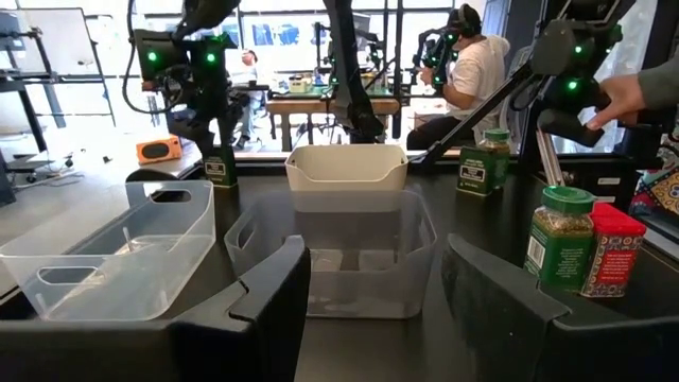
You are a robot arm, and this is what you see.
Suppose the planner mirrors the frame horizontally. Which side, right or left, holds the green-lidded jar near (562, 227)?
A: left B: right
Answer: A
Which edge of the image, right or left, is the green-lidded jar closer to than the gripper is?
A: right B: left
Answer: A
